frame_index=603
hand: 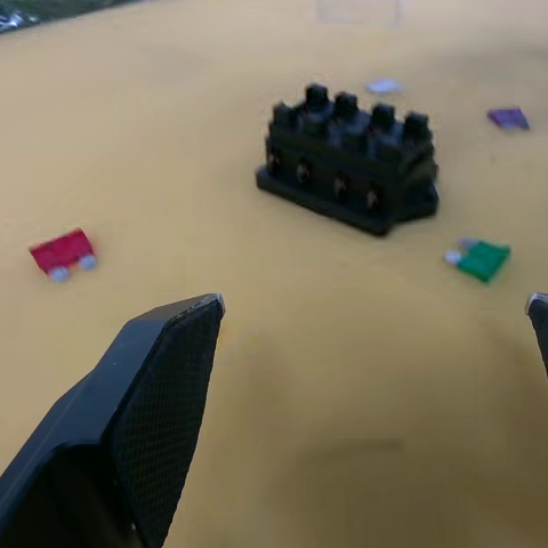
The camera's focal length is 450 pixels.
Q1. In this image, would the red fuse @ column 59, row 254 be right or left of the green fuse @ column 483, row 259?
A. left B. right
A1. A

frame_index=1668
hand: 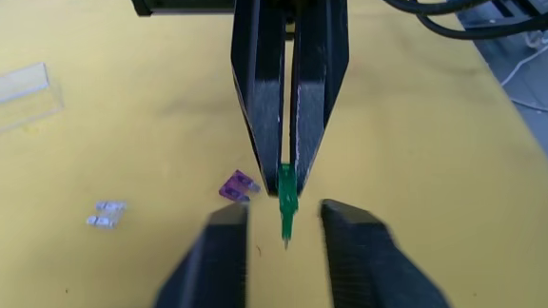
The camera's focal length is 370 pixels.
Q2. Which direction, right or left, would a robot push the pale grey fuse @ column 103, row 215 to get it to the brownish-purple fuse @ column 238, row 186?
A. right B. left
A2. A

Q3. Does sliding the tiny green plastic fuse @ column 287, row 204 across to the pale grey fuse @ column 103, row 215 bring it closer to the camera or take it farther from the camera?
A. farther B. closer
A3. A

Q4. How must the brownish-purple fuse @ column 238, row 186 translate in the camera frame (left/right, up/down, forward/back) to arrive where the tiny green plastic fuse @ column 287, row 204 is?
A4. Right 2 centimeters, down 0 centimeters and back 12 centimeters

